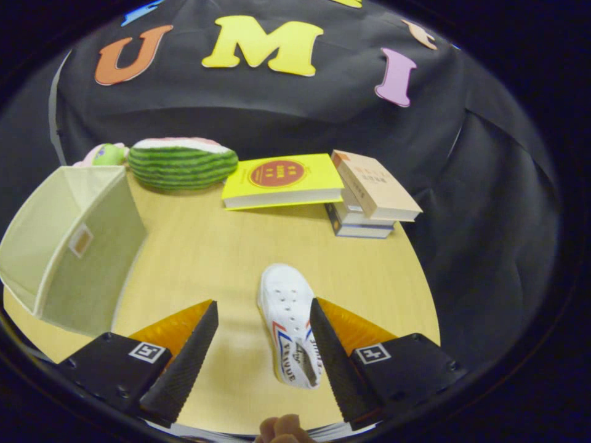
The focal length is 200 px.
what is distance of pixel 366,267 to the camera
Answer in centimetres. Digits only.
40.3

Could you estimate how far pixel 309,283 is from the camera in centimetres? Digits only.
33.7

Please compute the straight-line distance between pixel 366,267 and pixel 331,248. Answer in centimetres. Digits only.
9.3

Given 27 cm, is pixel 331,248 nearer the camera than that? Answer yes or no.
No.

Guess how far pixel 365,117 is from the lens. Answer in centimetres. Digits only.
58.8

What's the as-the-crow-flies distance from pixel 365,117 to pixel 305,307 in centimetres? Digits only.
70.3

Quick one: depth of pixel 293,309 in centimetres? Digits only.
24.6

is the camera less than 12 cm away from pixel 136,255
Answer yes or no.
No.

